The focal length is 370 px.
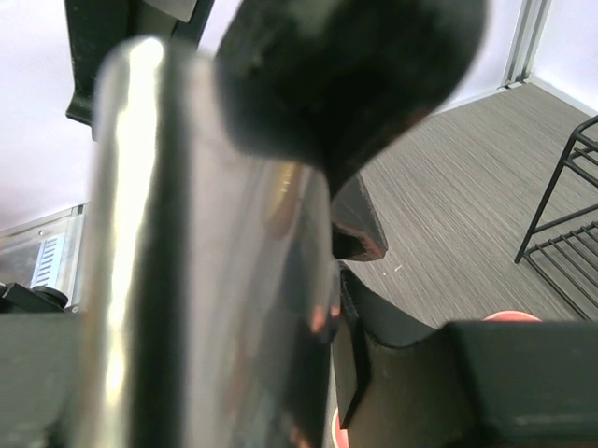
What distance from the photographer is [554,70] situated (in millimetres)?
593

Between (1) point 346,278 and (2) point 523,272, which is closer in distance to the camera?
(1) point 346,278

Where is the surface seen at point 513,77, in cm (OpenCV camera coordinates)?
(38.2, -26.3, 64.9)

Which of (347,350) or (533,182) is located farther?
(533,182)

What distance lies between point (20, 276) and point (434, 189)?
0.591 metres

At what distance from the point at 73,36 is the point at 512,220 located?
0.464 meters

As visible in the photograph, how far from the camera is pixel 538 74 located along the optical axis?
2.047 ft

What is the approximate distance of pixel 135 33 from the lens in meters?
0.072

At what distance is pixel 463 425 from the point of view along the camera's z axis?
0.032 metres

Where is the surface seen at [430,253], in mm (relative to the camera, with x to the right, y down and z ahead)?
(149, 34, 419)

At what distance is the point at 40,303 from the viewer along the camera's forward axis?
1.027 feet

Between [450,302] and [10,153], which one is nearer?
[450,302]

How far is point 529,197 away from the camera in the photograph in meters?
0.446

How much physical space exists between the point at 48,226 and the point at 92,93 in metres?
0.610

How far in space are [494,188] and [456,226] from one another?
0.084m

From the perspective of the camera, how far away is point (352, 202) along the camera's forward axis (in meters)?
0.086

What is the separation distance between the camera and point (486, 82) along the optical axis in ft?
2.159

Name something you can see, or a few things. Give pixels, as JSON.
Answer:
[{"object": "black wire rack", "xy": [570, 215]}]
